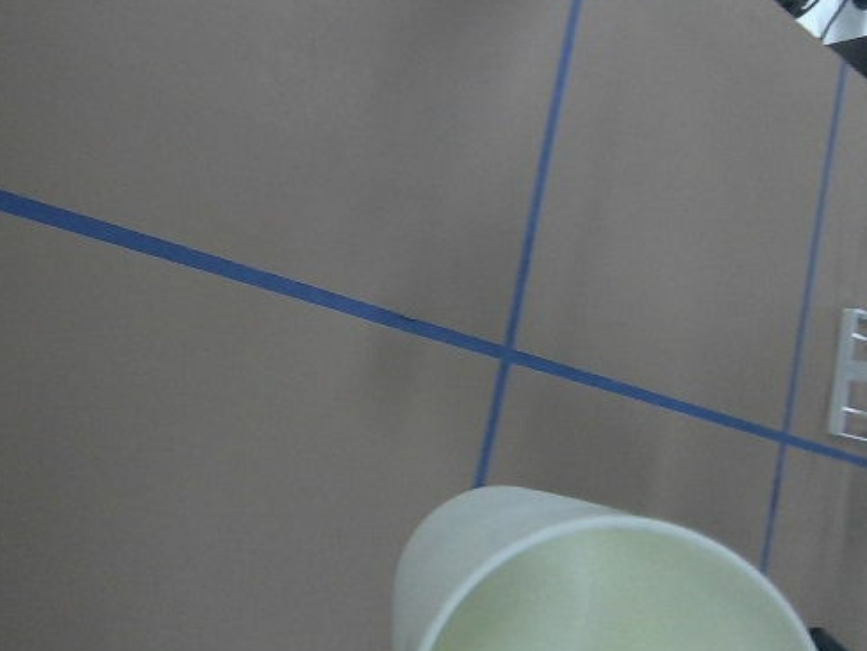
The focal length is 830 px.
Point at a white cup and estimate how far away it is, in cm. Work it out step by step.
Position in the image: (546, 598)
Endpoints: (395, 587), (773, 587)
Apparent size = 773 − 395 = 378 px
Real size ≈ 10.3 cm
Depth = focal length × real size ÷ apparent size = 830 × 10.3 ÷ 378 = 22.6 cm
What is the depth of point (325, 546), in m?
0.507
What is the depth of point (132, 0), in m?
0.441
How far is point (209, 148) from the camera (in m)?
0.465
